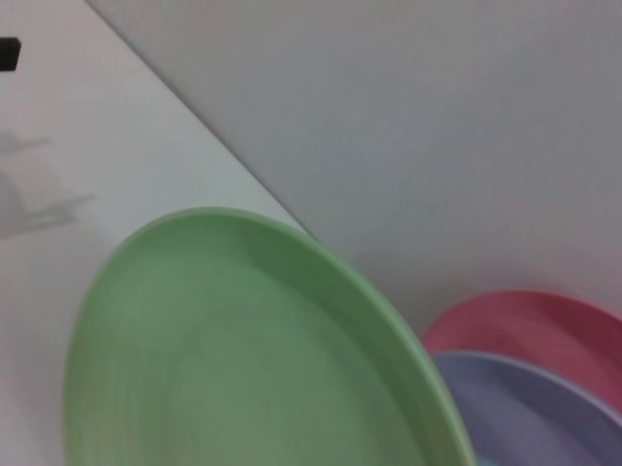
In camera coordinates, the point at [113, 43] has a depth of 25.8 inches.
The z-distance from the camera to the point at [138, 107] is 23.8 inches.
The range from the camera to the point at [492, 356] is 13.2 inches.
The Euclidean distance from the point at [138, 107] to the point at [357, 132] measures 9.7 inches.
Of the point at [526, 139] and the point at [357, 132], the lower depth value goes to the point at [526, 139].
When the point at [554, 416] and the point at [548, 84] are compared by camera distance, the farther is the point at [548, 84].
